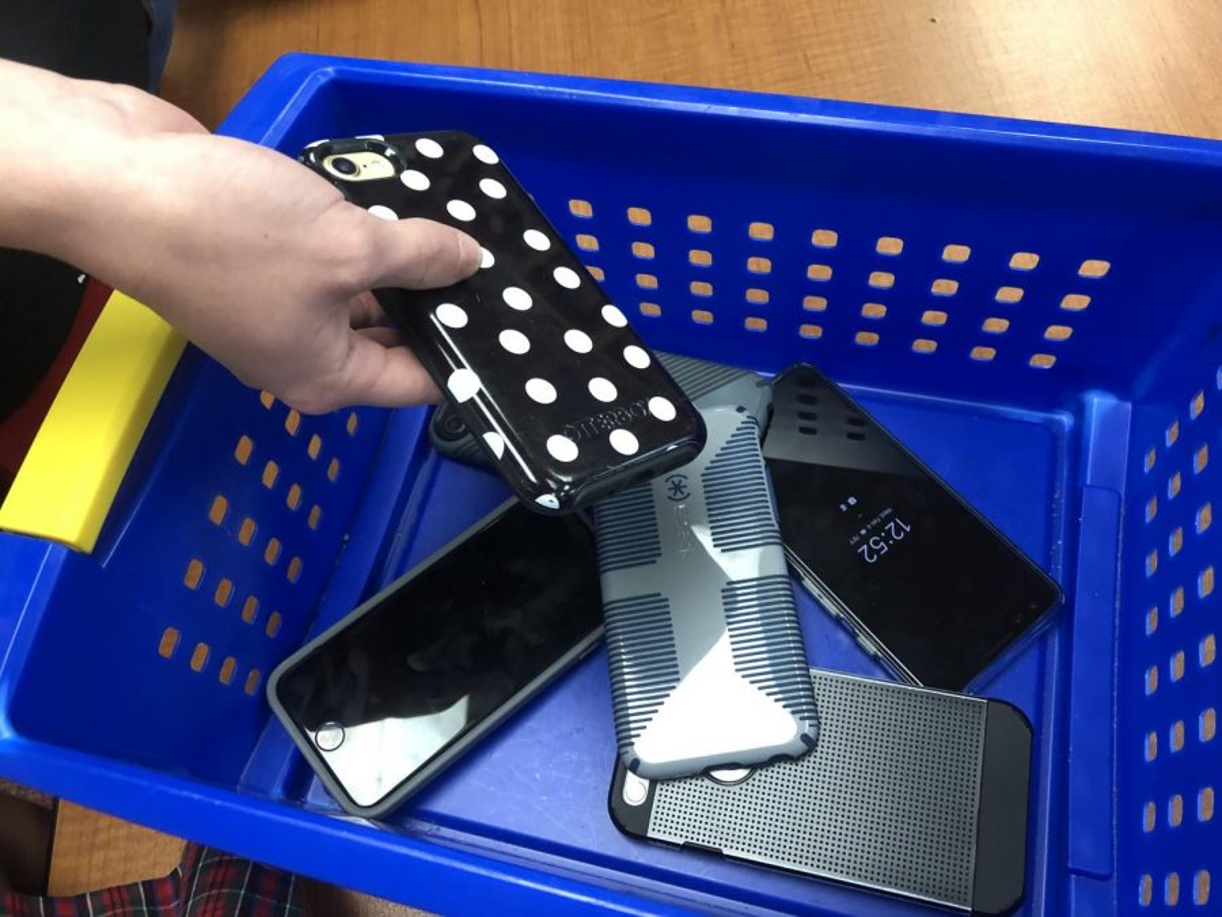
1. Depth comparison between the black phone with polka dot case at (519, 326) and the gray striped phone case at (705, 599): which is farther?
gray striped phone case
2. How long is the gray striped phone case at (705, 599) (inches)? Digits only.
5.5
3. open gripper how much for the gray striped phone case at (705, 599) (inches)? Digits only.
2.5
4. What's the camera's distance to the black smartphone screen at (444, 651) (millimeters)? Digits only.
449
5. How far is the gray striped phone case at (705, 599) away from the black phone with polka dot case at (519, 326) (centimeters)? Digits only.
12.1
